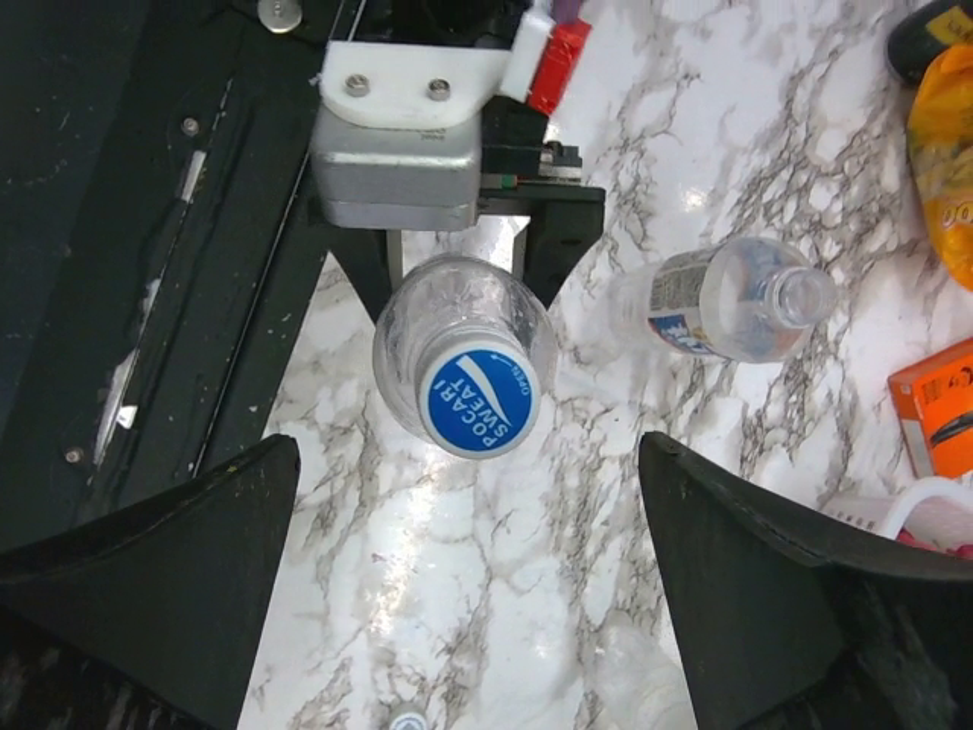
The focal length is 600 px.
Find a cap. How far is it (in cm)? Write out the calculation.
Position in the image: (478, 394)
Endpoints: (418, 395), (540, 395)
Size in the image = 540 - 418 = 122 px
Physical size ≈ 2.6 cm
Depth = focal length × physical size / size in the image = 600 × 2.6 / 122 = 12.8 cm
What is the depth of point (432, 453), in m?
0.455
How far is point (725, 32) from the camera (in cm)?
47.7
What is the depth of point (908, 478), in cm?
53.4
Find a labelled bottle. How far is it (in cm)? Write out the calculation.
Position in the image: (745, 300)
Endpoints: (715, 354), (730, 241)
Size in the image = √((730 - 715)² + (354 - 241)²) = 114 px
Physical size ≈ 6.3 cm
Depth = focal length × physical size / size in the image = 600 × 6.3 / 114 = 33.2 cm
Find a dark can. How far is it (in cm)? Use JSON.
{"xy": [906, 41], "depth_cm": 48.1}
